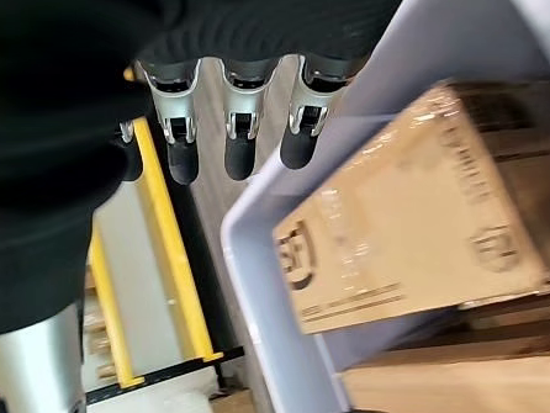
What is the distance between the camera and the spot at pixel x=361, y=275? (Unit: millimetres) 333
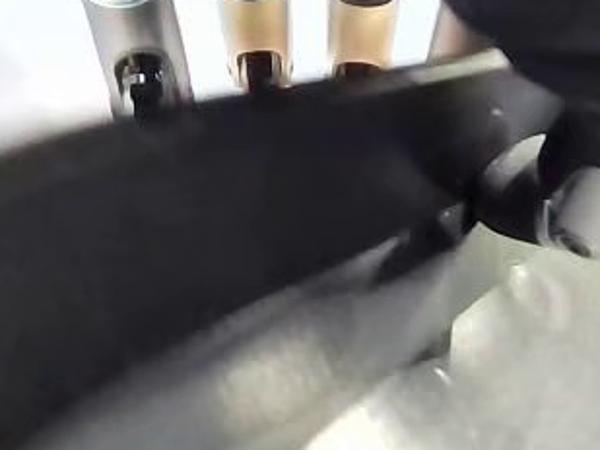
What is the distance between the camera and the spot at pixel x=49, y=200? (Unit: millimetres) 84
